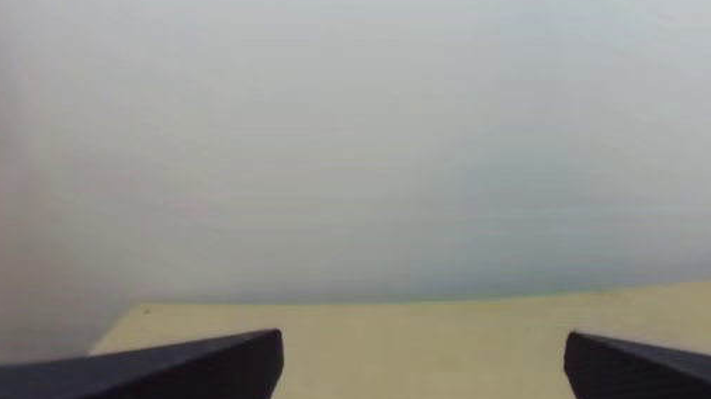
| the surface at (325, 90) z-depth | 21.9 inches. |
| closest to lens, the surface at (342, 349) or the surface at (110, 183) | The surface at (342, 349). |
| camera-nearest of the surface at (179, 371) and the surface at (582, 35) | The surface at (179, 371). |
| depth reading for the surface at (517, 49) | 21.9 inches. |
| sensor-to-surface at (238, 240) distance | 22.8 inches. |
